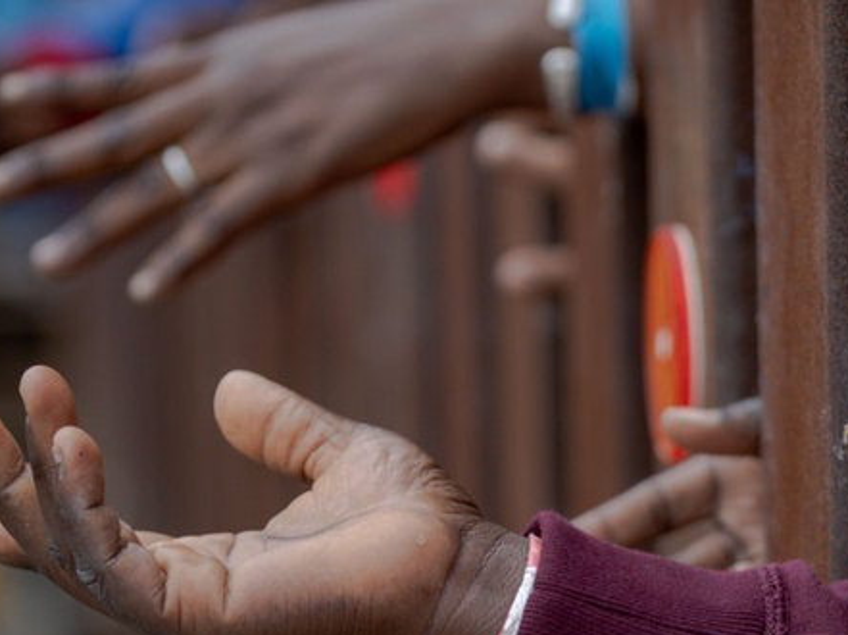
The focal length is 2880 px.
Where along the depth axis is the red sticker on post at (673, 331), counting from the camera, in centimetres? 105.7 centimetres
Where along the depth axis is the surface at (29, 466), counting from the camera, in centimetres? 76.6 centimetres
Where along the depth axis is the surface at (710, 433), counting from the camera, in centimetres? 97.3 centimetres
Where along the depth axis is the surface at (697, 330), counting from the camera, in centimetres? 103.5 centimetres
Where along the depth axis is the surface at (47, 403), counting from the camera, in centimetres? 75.1 centimetres
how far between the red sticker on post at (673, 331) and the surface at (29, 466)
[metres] 0.343 metres
